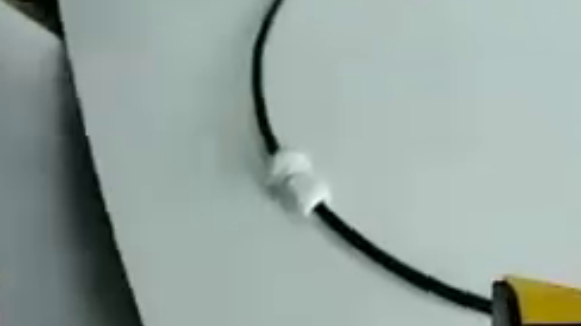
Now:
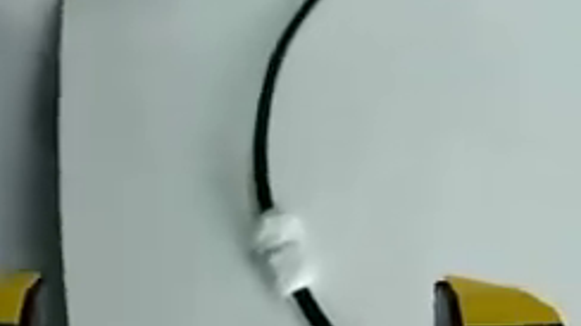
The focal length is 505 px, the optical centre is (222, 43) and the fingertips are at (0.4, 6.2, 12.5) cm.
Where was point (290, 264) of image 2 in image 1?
[304, 188]
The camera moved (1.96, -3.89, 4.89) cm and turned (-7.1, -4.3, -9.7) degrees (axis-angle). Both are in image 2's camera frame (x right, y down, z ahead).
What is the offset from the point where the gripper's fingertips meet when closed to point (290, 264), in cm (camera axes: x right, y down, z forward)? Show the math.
Match in image 1: (304, 188)
Lens distortion: too large to triangulate
Depth: about 18.1 cm
Right of the camera: about 2.6 cm
Down from the camera: about 8.6 cm
From the fingertips = (right, down, depth) - fingertips = (2.6, 8.6, 18.1) - (0.4, 6.2, 12.5) = (2.2, 2.4, 5.6) cm
Between the fingers? no
